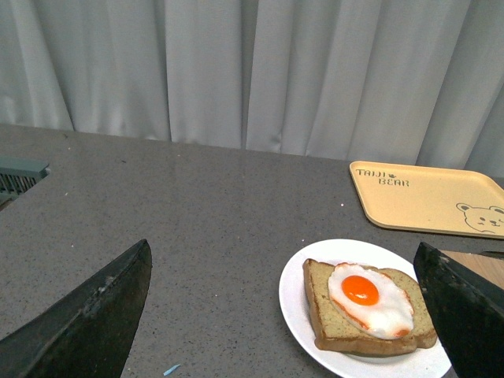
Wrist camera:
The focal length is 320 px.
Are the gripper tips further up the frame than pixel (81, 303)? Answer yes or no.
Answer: Yes
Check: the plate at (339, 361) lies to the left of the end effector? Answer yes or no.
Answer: No
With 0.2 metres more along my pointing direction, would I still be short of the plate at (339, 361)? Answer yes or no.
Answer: No
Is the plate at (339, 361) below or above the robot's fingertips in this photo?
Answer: Below
